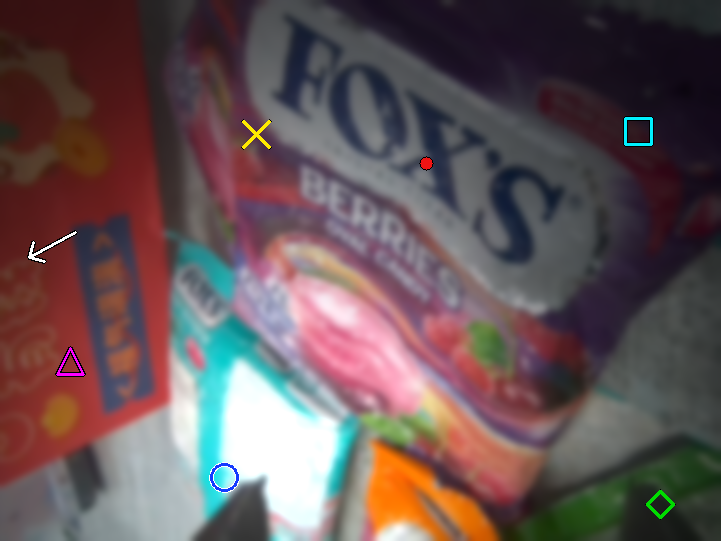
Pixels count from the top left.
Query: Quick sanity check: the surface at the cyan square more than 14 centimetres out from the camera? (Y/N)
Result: N
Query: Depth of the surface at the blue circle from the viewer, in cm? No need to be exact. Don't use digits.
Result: Twenty-seven centimetres
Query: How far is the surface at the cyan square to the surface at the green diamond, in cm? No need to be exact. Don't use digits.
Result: Six centimetres
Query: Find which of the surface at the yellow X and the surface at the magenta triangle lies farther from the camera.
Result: The surface at the magenta triangle
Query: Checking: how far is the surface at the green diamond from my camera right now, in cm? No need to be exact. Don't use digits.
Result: Nine centimetres
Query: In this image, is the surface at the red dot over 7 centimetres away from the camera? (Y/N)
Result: Y
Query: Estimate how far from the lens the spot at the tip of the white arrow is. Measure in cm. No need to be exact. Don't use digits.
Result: Twenty-five centimetres
